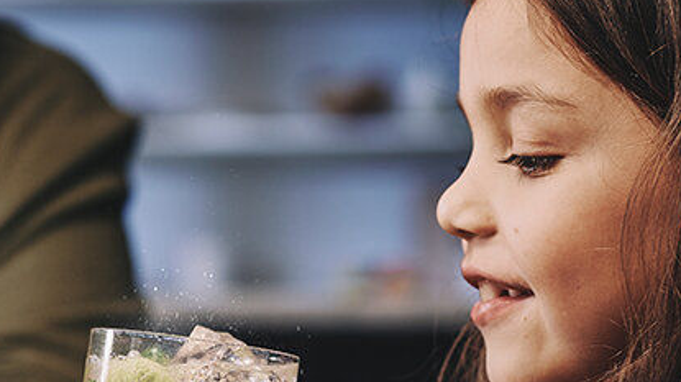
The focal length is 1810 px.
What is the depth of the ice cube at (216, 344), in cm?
82.7
